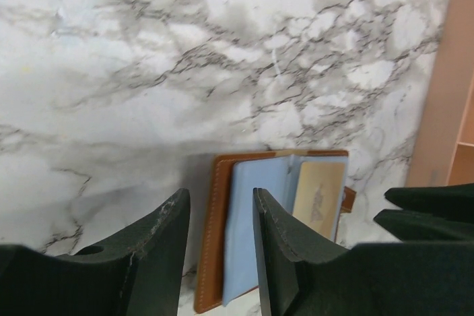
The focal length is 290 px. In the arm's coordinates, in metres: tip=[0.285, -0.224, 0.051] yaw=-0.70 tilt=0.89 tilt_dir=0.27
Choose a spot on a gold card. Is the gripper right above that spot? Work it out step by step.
Gold card: at (320, 181)
Spot straight below the gripper: (188, 178)
Error right in the picture ≈ 0.109 m
Error up in the picture ≈ -0.015 m
Picture right, in the arm's axes = (cos(yaw), sin(yaw)) = (cos(-0.70), sin(-0.70)) = (0.765, -0.644)
Picture up, in the arm's axes = (-sin(yaw), cos(yaw)) = (0.644, 0.765)
Move = error right × picture right + error up × picture up = 0.109 × (0.765, -0.644) + (-0.015) × (0.644, 0.765) = (0.074, -0.082) m
New position = tip + move = (0.285, -0.224) + (0.074, -0.082) = (0.359, -0.306) m
Length of the move = √(0.074² + (-0.082)²) = 0.110 m
Lined up (within 0.02 m)? 0.110 ≥ 0.02, so no
